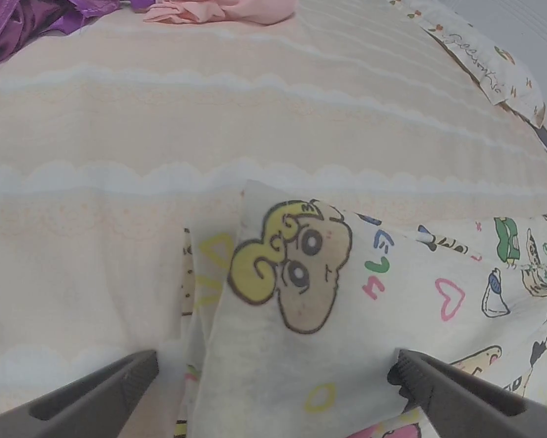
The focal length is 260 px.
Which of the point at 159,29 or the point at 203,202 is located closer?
the point at 203,202

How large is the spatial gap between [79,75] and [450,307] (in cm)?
24.1

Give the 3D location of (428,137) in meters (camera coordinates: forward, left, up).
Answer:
(0.199, -0.136, 0.073)

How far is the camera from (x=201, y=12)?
180 mm

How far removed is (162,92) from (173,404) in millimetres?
150

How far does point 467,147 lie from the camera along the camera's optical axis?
0.739ft

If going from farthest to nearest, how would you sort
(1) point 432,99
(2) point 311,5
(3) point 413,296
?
(2) point 311,5 → (1) point 432,99 → (3) point 413,296

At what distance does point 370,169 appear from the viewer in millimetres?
149

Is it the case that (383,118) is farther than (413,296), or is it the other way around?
(383,118)

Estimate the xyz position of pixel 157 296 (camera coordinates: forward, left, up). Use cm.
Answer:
(8.2, 4.1, -2.7)

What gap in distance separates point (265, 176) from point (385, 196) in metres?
0.072

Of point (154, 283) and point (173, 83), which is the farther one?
point (173, 83)

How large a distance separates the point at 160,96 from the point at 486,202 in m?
0.262

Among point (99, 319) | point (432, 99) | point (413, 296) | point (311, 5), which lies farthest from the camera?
point (311, 5)

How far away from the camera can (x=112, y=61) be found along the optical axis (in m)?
0.135

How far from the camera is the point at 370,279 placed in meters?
0.094

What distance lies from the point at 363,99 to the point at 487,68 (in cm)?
50.2

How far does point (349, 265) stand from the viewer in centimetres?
9.4

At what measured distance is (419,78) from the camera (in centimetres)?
28.2

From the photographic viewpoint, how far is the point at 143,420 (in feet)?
0.200

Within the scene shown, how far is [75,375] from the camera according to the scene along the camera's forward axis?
6.1cm

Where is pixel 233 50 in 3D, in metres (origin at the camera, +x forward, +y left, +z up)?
(0.175, 0.030, 0.129)

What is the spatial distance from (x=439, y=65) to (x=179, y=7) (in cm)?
44.4
